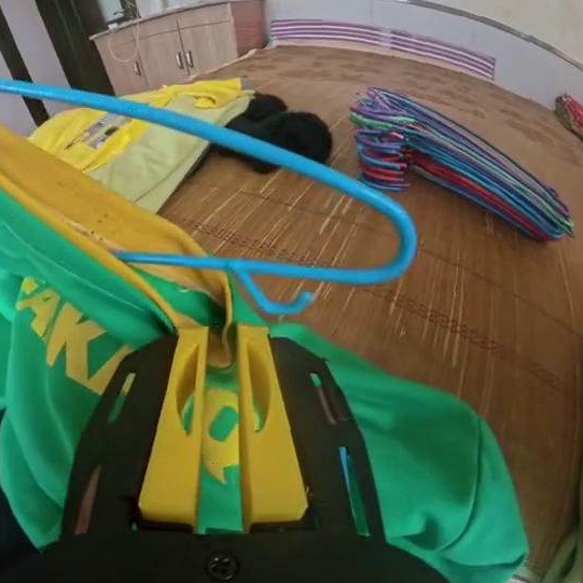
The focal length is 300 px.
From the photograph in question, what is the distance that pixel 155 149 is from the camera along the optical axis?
41.6 centimetres

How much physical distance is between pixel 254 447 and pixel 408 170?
1.725ft

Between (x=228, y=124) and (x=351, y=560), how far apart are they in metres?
0.566

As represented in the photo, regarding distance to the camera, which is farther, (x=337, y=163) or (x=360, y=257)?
(x=337, y=163)

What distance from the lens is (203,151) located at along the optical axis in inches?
18.26

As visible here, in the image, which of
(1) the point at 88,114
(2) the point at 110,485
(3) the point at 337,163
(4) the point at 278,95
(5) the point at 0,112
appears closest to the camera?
(2) the point at 110,485

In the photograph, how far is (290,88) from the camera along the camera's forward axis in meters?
0.841

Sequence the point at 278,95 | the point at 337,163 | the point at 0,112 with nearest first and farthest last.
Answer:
1. the point at 337,163
2. the point at 278,95
3. the point at 0,112

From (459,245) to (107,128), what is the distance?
0.707 metres

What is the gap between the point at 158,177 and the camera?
0.399m

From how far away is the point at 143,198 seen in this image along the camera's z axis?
0.380 meters

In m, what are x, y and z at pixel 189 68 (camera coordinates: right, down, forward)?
(-0.546, -1.409, 1.543)

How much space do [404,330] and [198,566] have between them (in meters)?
0.278

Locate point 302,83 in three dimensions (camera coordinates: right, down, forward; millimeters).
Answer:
(67, -683, 890)

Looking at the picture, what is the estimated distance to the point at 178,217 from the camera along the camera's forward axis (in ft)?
1.288

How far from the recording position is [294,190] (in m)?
0.432

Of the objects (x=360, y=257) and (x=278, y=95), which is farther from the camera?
(x=278, y=95)

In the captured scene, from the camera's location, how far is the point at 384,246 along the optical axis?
0.360m

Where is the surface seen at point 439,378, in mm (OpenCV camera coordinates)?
(137, 73, 255)

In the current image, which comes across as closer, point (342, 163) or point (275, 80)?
point (342, 163)

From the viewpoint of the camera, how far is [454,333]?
28.7 cm

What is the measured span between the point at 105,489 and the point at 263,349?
0.215 ft

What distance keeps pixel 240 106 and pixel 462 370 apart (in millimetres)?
538
